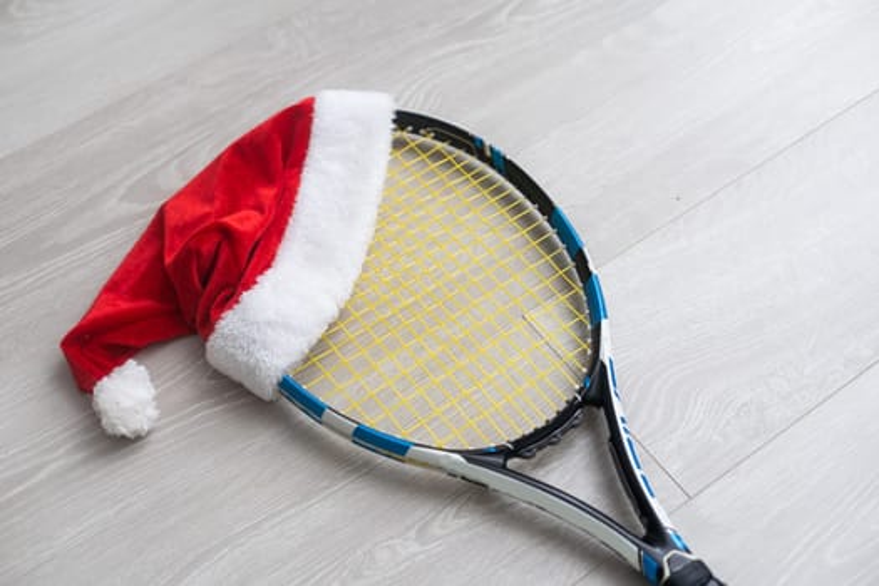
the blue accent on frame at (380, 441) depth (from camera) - 1.035 meters.
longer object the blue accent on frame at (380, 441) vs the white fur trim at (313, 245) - The white fur trim.
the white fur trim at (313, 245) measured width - 0.066 meters.
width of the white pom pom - 0.059 meters.
